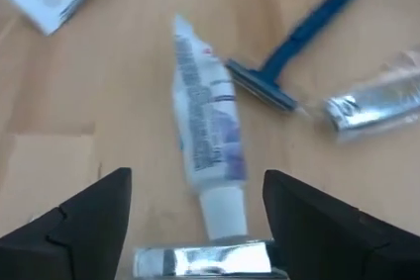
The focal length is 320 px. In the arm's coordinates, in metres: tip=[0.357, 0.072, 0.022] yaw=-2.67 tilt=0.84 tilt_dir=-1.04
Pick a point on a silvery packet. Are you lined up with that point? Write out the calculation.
Silvery packet: at (201, 260)
Where the gripper would land if lowered vertically: (203, 197)
Offset right in the picture ≈ -0.002 m
Offset up in the picture ≈ -0.023 m
Picture right, in the arm's axes = (cos(yaw), sin(yaw)) = (cos(-2.67), sin(-2.67)) = (-0.891, -0.454)
Picture up, in the arm's axes = (-sin(yaw), cos(yaw)) = (0.454, -0.891)
Move = offset right * picture right + offset up * picture up = -0.002 * (-0.891, -0.454) + (-0.023) * (0.454, -0.891) = (-0.009, 0.021) m
Goal = tip + move = (0.357, 0.072) + (-0.009, 0.021) = (0.348, 0.093) m
Length of the move = sqrt((-0.009)^2 + 0.021^2) = 0.023 m
Lined up (within 0.02 m)? 0.023 >= 0.02, so no
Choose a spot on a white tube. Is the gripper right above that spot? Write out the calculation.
White tube: at (201, 119)
Where the gripper would land if lowered vertically: (203, 197)
Offset right in the picture ≈ 0.000 m
Offset up in the picture ≈ 0.031 m
Picture right, in the arm's axes = (cos(yaw), sin(yaw)) = (cos(-2.67), sin(-2.67)) = (-0.891, -0.454)
Picture up, in the arm's axes = (-sin(yaw), cos(yaw)) = (0.454, -0.891)
Move = offset right * picture right + offset up * picture up = 0.000 * (-0.891, -0.454) + 0.031 * (0.454, -0.891) = (0.014, -0.028) m
Goal = tip + move = (0.357, 0.072) + (0.014, -0.028) = (0.371, 0.044) m
Length of the move = sqrt(0.014^2 + (-0.028)^2) = 0.031 m
Lined up (within 0.02 m)? 0.031 >= 0.02, so no
